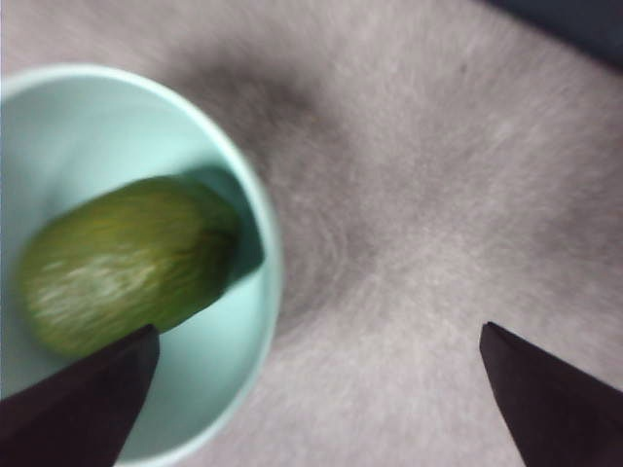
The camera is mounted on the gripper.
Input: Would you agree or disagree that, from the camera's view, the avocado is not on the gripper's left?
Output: Disagree.
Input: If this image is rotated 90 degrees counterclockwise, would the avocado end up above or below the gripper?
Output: Below.
